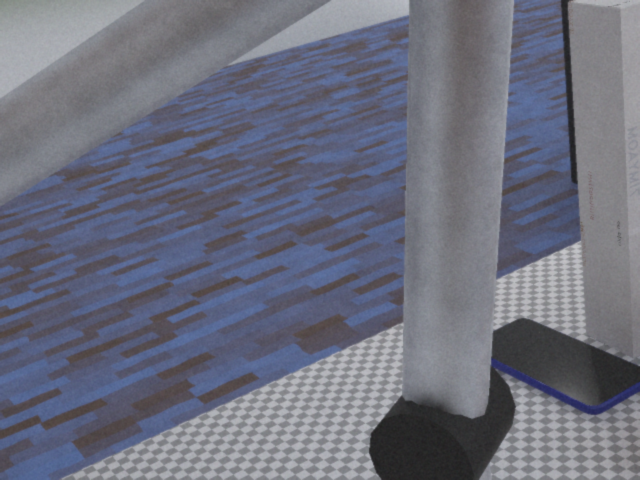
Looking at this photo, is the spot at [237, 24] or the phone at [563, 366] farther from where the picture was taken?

The phone at [563, 366].

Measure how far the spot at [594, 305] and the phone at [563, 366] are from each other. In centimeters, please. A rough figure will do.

7 cm.

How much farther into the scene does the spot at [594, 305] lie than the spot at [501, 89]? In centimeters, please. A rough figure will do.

37 cm.

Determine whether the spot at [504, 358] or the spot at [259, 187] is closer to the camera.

The spot at [504, 358].

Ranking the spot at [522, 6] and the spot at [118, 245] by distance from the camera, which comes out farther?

The spot at [522, 6].

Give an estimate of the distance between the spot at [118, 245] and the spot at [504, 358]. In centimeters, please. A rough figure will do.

254 cm.

